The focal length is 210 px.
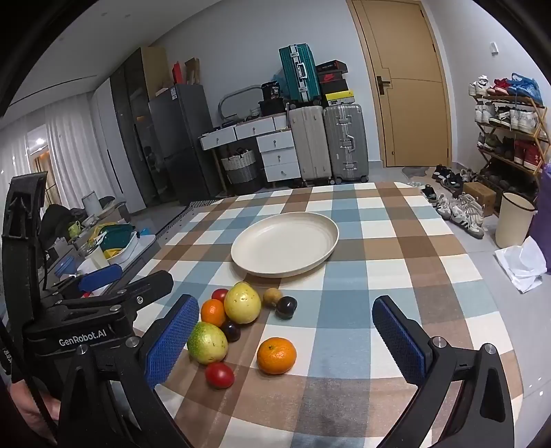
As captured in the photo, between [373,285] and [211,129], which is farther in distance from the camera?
[211,129]

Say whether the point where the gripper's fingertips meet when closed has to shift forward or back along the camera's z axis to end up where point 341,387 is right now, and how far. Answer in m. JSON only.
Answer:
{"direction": "forward", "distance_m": 0.040}

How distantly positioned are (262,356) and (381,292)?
176 mm

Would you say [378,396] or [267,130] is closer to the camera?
[378,396]

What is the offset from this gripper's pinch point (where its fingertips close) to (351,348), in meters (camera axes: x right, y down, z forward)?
(0.072, 0.086, 0.076)

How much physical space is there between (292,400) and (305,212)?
14.13 inches

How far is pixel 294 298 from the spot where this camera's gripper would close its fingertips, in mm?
168

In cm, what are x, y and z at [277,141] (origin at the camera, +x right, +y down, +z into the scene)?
(-7.8, -90.6, 183.5)

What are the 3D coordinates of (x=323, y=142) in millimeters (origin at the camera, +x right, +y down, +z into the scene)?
(341, -865, 1752)

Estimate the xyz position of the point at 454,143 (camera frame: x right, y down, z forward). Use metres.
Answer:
(1.998, -1.126, 1.722)

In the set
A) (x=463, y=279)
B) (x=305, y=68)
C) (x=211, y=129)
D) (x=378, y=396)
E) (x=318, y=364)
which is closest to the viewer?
(x=378, y=396)

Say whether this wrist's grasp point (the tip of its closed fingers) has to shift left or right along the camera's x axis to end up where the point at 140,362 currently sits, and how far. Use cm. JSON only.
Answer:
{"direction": "left", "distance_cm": 5.5}

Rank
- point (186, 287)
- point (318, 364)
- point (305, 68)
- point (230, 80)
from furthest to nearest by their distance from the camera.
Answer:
point (230, 80) → point (305, 68) → point (186, 287) → point (318, 364)

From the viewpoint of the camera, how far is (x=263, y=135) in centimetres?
182.8

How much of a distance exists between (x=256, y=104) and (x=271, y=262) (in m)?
2.280

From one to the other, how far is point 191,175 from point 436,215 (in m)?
2.390

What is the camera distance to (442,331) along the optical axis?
7.21 inches

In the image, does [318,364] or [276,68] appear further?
[276,68]

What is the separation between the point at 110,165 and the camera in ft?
7.801

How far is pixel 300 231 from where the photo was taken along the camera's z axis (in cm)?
43.2

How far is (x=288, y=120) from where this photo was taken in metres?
1.735

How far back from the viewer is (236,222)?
21.65 inches

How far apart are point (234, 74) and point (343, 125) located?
147.0cm

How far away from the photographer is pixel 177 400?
0.169 m

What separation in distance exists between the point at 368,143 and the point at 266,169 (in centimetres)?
119.9

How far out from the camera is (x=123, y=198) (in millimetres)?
1690

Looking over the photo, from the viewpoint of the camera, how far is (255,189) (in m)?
2.188
